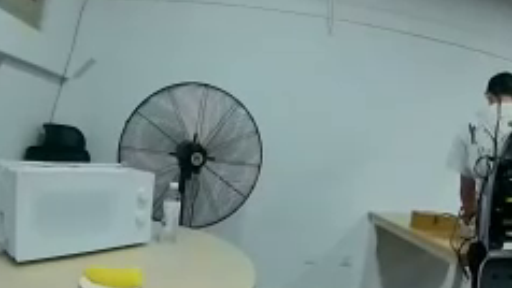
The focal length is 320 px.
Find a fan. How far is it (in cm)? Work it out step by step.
Location: (192, 132)
Endpoints: (157, 93), (232, 214)
Size in the image = sqrt((232 - 157)**2 + (214 - 93)**2) = 142 px
Actual size ~ 77.4 cm
Depth = focal length * actual size / size in the image = 320 * 77.4 / 142 = 174.4 cm
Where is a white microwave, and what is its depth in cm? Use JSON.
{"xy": [52, 209], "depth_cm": 82.8}
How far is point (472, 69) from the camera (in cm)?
229.4
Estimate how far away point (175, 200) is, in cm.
114.5
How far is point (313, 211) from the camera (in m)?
2.288
